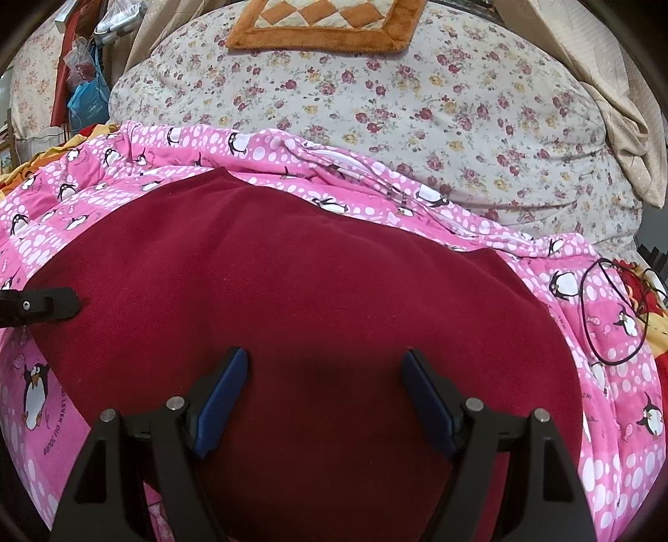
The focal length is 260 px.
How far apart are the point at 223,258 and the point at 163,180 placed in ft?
1.049

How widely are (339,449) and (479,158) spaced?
44.7 centimetres

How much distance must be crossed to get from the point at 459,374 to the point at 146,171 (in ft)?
1.913

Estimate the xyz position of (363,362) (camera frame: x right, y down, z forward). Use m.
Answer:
(0.019, 0.036, 0.114)

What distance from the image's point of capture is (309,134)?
36.4 centimetres

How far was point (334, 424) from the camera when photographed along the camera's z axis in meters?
0.093

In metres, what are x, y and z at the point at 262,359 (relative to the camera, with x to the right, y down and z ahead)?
(-0.027, 0.034, 0.110)

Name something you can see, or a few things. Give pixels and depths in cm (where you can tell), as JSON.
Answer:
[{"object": "floral cream duvet", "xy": [417, 104], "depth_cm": 34.6}, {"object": "orange-bordered patchwork mat", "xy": [326, 21]}]

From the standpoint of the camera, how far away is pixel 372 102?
14.32 inches

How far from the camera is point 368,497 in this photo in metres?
0.071

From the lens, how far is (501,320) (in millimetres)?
132

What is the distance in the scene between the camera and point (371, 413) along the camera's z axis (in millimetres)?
97

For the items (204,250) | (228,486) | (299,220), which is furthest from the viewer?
(299,220)

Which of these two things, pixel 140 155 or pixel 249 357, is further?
pixel 140 155

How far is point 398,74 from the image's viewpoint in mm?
331

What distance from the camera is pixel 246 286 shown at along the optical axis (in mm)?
137

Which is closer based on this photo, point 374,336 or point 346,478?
point 346,478
